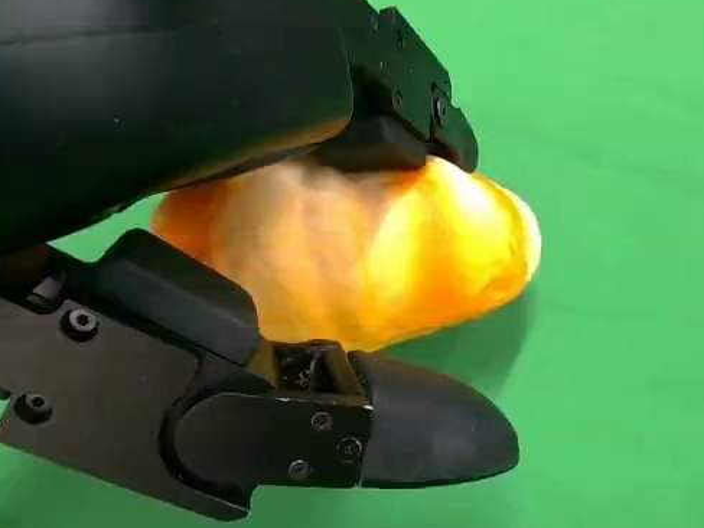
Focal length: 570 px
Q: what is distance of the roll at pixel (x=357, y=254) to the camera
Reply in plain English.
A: Measured from the camera, the roll at pixel (x=357, y=254) is 12.1 cm away.
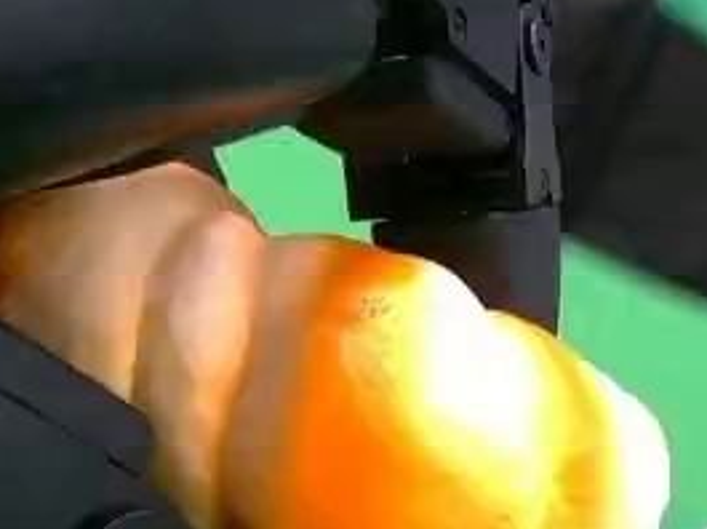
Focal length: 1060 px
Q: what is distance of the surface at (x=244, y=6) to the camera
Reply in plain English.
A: Measured from the camera, the surface at (x=244, y=6) is 7.8 cm away.
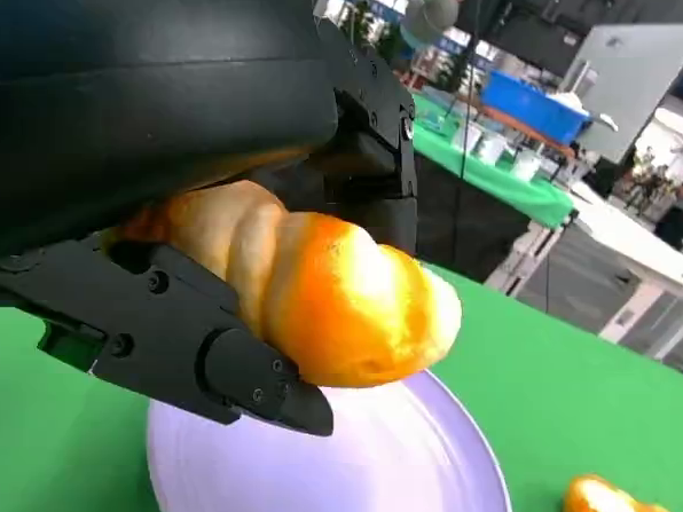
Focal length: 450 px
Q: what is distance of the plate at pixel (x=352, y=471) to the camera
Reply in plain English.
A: Measured from the camera, the plate at pixel (x=352, y=471) is 24.0 cm away.
